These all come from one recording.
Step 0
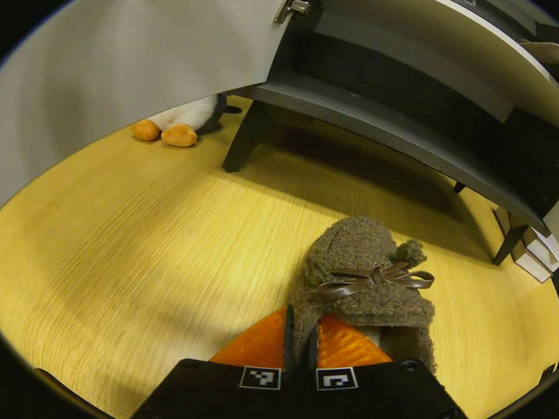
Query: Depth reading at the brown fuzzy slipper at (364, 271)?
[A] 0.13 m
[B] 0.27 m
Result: A
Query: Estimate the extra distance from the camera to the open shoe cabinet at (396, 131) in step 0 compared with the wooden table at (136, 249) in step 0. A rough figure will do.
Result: 0.04 m
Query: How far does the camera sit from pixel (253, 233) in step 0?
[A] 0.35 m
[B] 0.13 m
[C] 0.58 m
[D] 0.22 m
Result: D
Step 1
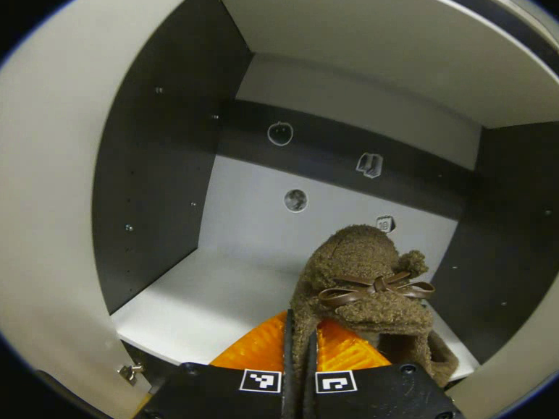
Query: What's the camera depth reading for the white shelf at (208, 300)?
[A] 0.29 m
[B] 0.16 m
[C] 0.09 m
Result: A
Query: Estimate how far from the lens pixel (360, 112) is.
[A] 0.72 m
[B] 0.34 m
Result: B
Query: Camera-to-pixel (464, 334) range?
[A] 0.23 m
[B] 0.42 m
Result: A
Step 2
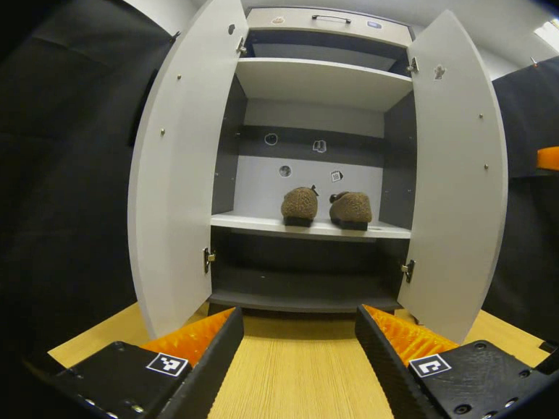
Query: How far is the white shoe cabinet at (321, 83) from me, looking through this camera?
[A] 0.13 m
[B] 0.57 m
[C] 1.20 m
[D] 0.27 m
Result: B
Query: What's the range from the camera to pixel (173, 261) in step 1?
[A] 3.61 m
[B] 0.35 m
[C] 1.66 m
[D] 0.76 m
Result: B
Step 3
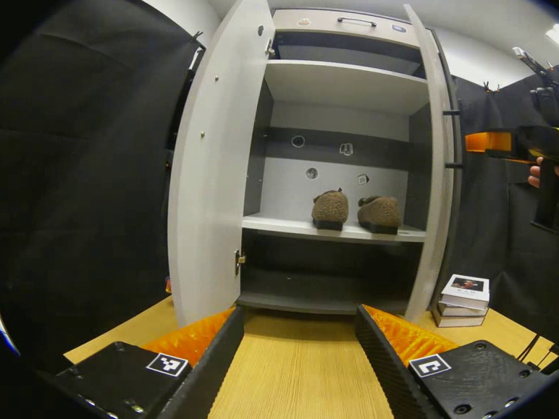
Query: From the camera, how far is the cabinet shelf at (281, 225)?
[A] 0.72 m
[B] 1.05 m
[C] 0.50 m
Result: C
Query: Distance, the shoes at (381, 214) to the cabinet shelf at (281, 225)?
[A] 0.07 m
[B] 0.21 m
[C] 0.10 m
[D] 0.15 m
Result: B
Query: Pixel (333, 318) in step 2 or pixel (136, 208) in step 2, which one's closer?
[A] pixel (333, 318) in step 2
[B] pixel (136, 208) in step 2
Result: B
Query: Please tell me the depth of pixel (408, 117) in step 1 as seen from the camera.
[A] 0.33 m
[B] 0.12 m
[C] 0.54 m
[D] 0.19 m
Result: A
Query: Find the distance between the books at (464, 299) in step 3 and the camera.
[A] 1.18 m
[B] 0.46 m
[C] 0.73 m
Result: B
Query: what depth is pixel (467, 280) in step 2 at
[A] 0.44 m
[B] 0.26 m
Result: B
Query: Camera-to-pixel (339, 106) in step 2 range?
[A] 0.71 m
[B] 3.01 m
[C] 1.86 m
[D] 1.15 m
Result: A
